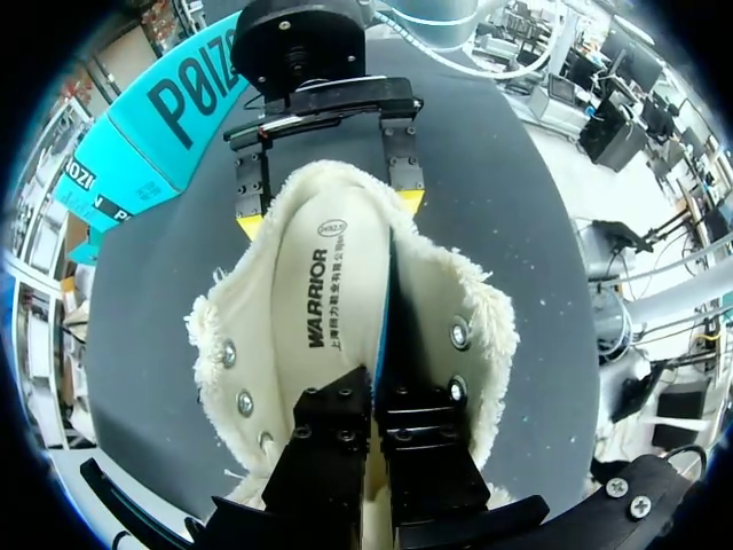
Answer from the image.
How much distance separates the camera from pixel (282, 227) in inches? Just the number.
5.4
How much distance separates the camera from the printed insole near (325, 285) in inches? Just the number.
5.0
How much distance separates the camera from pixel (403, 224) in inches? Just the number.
4.9
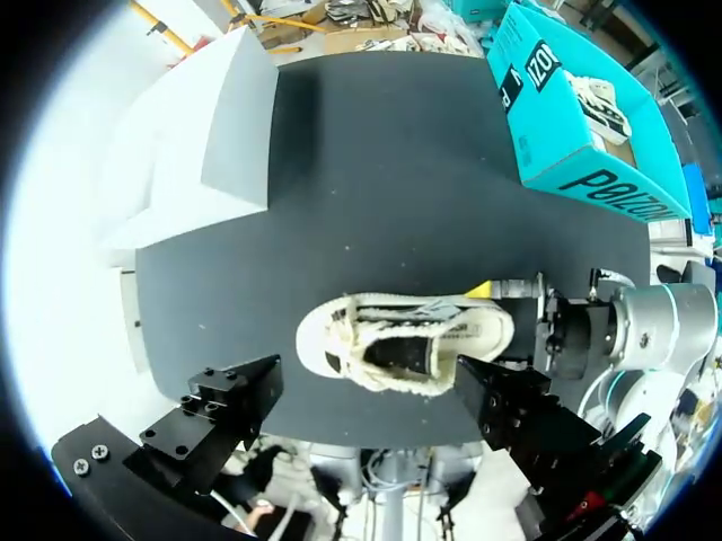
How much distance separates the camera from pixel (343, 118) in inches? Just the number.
11.4
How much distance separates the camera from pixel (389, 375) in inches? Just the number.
8.8
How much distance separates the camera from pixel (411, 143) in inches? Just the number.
11.2
